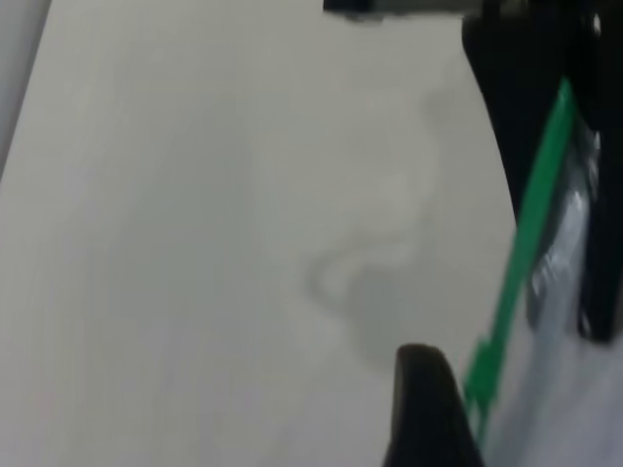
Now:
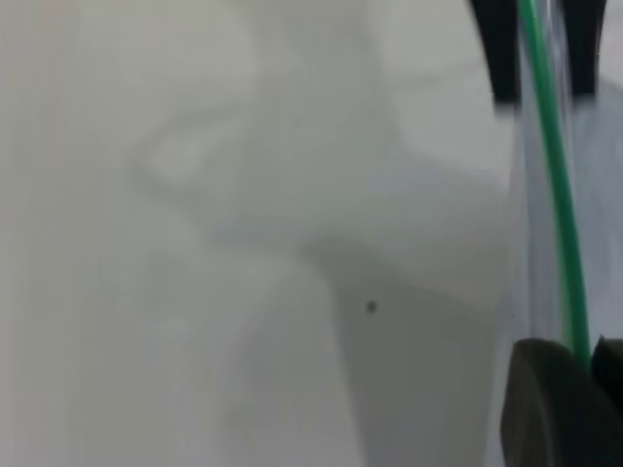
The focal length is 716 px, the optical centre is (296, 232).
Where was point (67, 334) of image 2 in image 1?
[287, 426]
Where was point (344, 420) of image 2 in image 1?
out of view
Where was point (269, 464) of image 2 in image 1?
out of view
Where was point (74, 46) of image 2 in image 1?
[293, 176]
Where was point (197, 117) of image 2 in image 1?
[395, 239]
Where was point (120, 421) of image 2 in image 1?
out of view
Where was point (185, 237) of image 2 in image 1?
[385, 346]
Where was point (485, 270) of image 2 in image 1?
out of view
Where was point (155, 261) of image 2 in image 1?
[359, 366]
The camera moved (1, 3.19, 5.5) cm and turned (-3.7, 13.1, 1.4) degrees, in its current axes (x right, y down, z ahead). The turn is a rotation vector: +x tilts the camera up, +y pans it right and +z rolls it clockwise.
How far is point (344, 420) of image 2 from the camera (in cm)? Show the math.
Same point in image 1: out of view, so can't triangulate
Depth by eye ≈ 28.1 cm
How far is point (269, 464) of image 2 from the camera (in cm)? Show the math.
Same point in image 1: out of view, so can't triangulate
Depth by eye ≈ 27.3 cm
